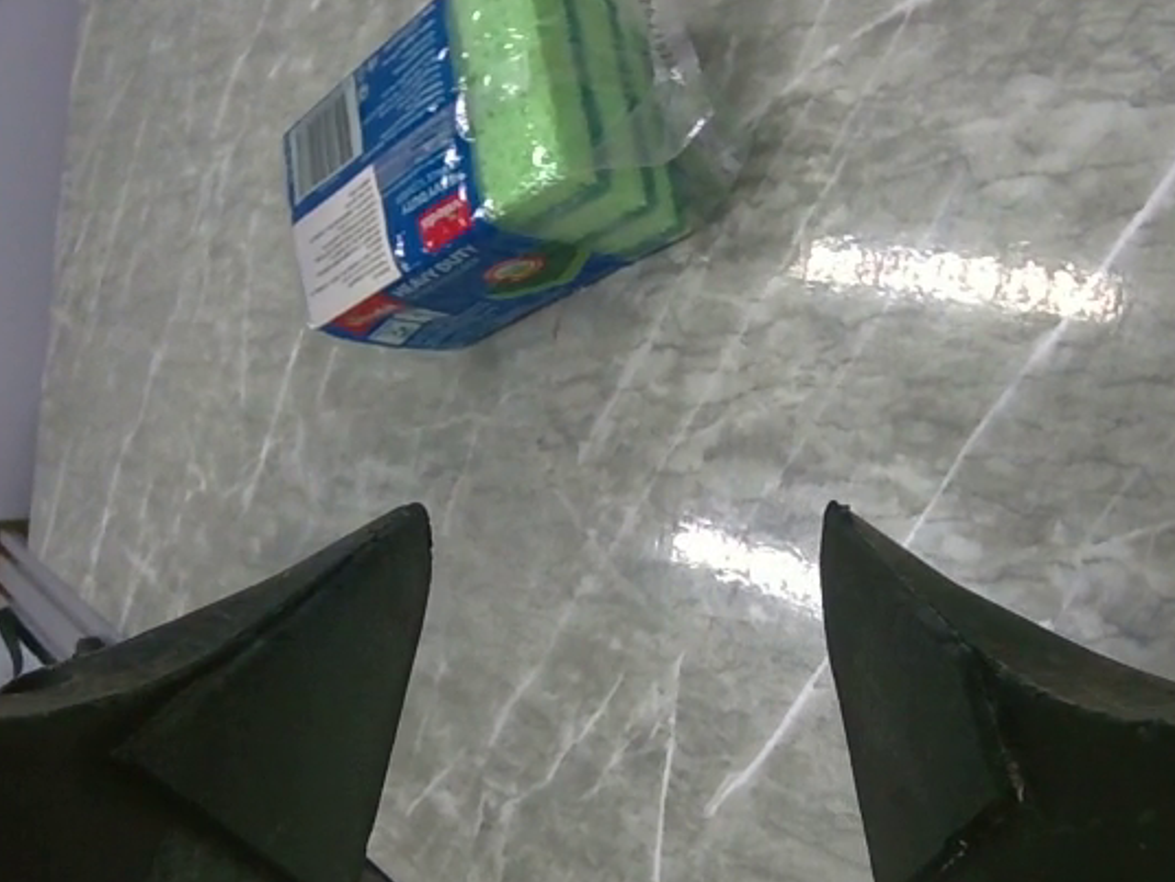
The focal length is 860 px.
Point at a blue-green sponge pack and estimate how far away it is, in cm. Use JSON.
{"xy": [529, 141], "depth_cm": 22.2}
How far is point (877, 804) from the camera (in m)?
0.109
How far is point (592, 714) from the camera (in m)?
0.291
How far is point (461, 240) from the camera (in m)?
0.241
